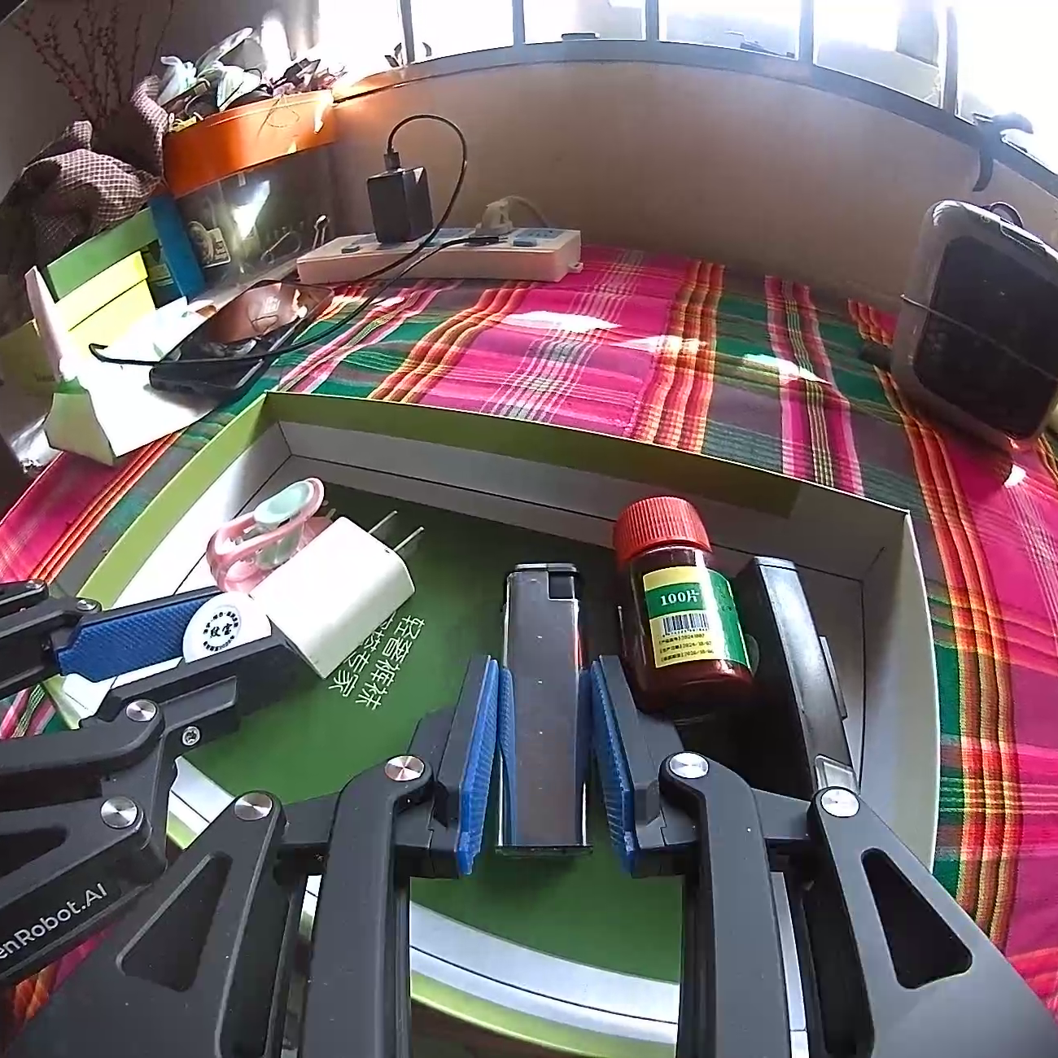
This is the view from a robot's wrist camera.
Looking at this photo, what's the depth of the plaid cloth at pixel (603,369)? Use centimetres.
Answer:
Roughly 24.1 centimetres.
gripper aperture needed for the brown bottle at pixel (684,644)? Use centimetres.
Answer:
roughly 2.8 centimetres
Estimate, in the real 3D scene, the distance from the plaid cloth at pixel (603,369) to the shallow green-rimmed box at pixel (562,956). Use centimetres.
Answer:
I'd say 24.1 centimetres.
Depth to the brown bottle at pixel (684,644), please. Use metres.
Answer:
0.104 metres, roughly.
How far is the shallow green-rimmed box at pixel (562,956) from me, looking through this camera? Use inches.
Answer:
About 3.3 inches.
